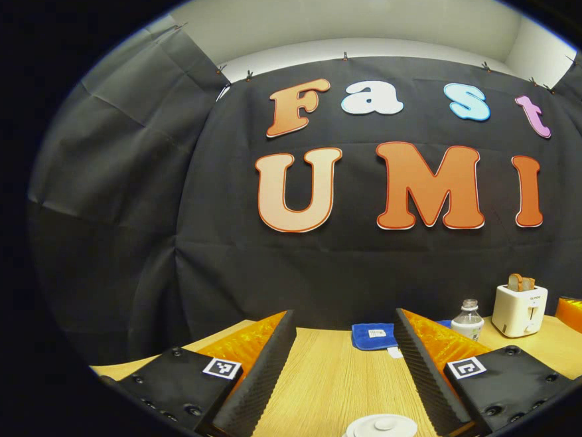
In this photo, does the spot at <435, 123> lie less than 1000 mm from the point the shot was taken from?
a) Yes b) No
a) Yes
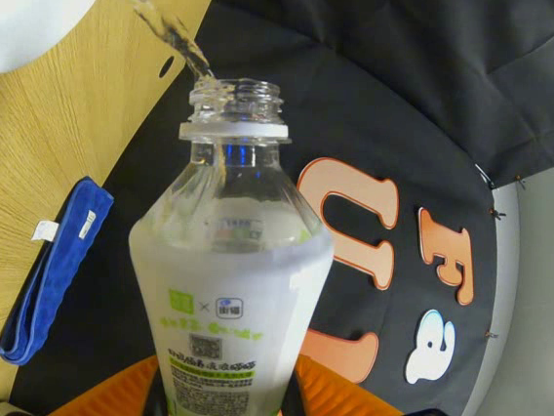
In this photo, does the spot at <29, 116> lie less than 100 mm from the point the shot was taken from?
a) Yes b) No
b) No
